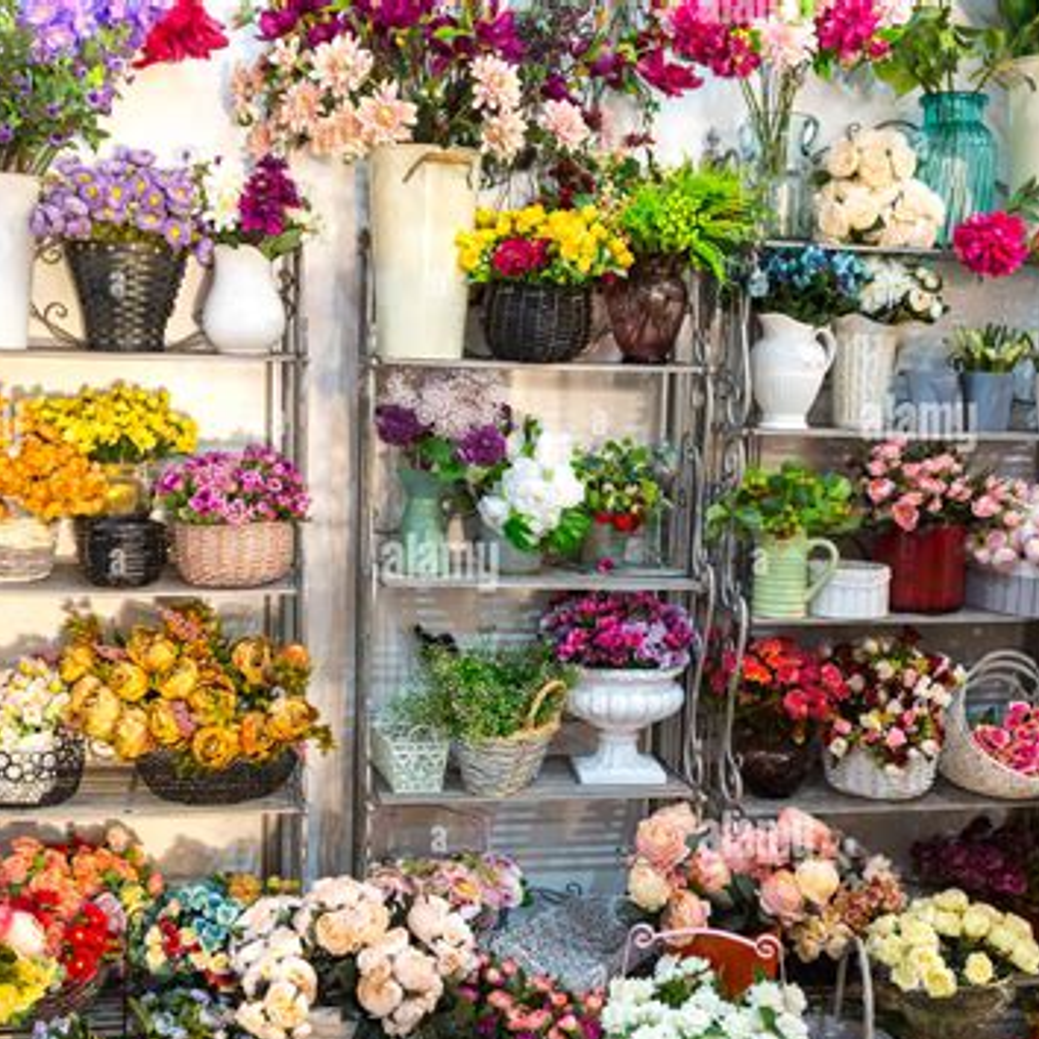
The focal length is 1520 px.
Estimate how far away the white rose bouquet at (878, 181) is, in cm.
333.6
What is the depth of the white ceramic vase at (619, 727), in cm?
339.8
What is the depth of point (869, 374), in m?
3.396
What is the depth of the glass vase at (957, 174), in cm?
346.5
